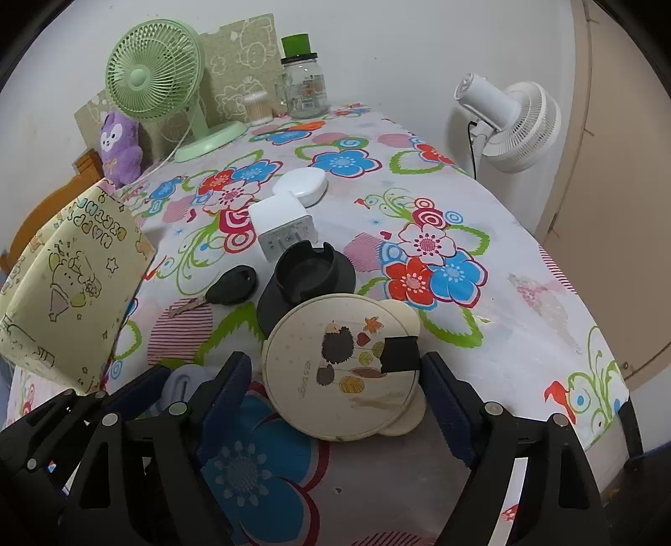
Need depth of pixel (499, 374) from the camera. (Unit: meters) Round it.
It's about 0.11 m away.
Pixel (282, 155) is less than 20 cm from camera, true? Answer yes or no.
No
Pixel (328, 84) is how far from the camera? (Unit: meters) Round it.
0.49 m, roughly.
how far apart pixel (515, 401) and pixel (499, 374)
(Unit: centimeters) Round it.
Best guess: 2 cm.
